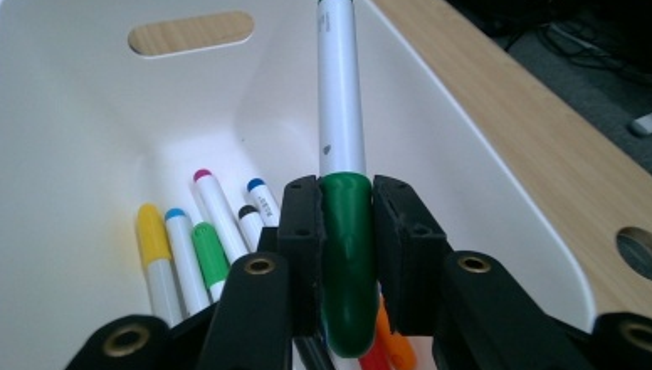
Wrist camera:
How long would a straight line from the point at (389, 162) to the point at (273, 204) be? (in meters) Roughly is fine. 0.09 m
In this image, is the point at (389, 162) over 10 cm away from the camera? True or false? True
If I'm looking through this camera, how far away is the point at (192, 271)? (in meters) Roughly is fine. 0.24 m
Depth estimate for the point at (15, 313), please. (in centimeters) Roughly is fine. 11 cm
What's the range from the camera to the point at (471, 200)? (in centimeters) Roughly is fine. 18 cm
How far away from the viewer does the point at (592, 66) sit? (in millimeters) 1583 mm
